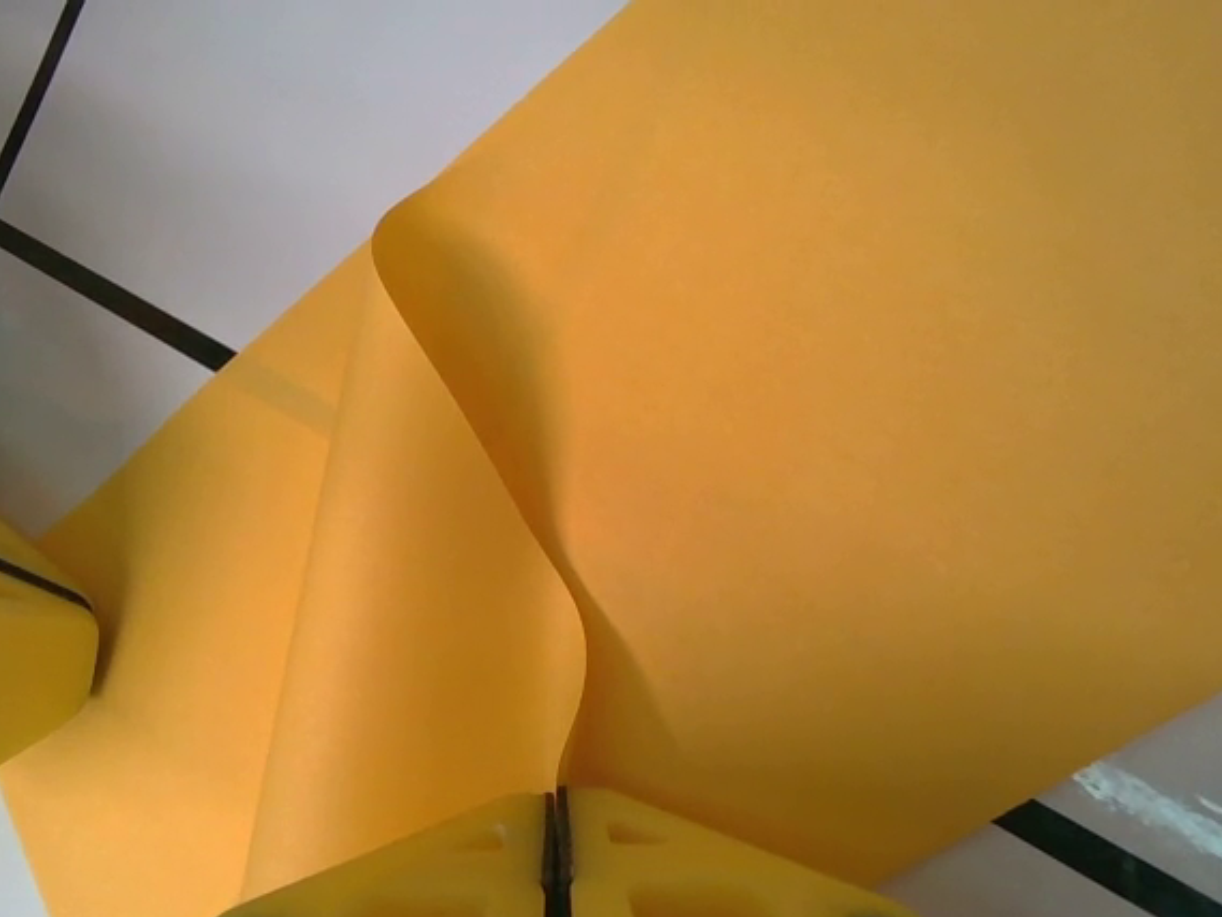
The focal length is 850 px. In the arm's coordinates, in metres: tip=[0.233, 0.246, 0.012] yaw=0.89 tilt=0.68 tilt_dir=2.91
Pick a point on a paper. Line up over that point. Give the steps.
Paper: pixel (821, 387)
Where the gripper would land: (567, 832)
Offset right in the picture ≈ 0.030 m
Offset up in the picture ≈ 0.047 m
Picture right, in the arm's axes = (cos(yaw), sin(yaw)) = (cos(0.89), sin(0.89)) = (0.629, 0.777)
Picture up, in the arm's axes = (-sin(yaw), cos(yaw)) = (-0.777, 0.629)
Move = offset right · picture right + offset up · picture up = 0.030 · (0.629, 0.777) + 0.047 · (-0.777, 0.629) = (-0.018, 0.053) m
Target = tip + move = (0.233, 0.246) + (-0.018, 0.053) = (0.215, 0.299) m
Distance to move = √((-0.018)² + 0.053²) = 0.056 m
Lined up before the move (within 0.02 m)? 0.056 ≥ 0.02, so no
